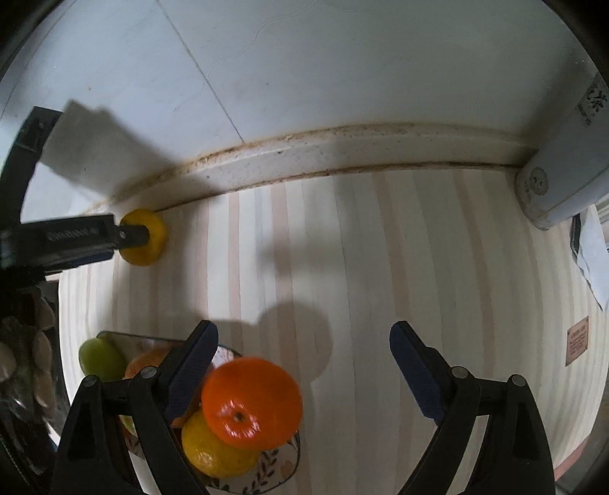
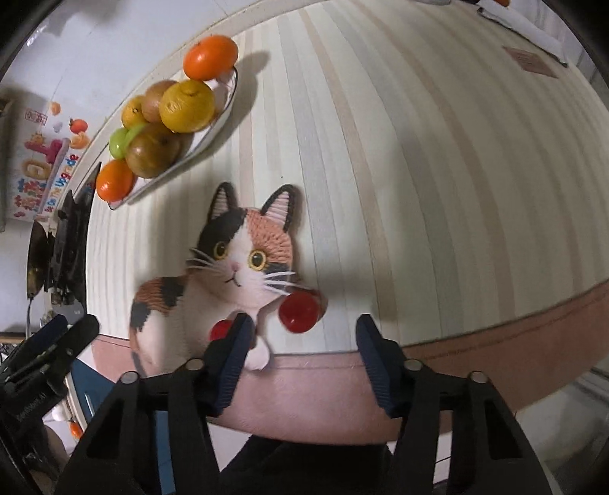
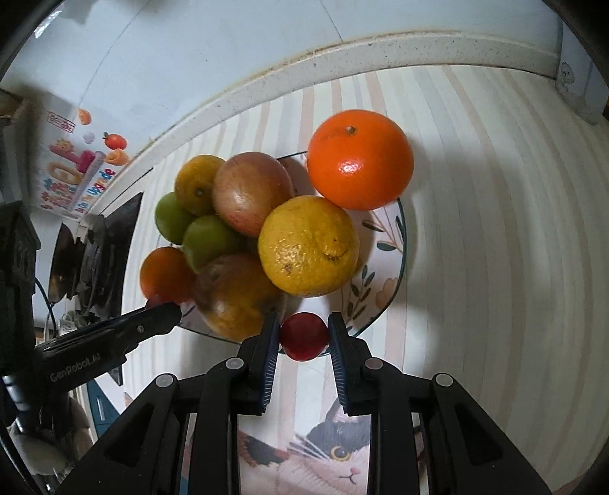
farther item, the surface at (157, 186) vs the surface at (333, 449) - the surface at (157, 186)
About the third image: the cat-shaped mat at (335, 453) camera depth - 14.1 centimeters
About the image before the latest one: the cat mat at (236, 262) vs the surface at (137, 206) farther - the surface at (137, 206)
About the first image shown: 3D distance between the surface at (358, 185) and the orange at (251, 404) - 18.9 centimeters
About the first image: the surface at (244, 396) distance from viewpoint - 10.5 centimeters
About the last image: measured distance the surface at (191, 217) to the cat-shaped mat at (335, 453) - 25.3 centimeters
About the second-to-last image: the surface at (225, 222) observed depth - 19.6 centimeters
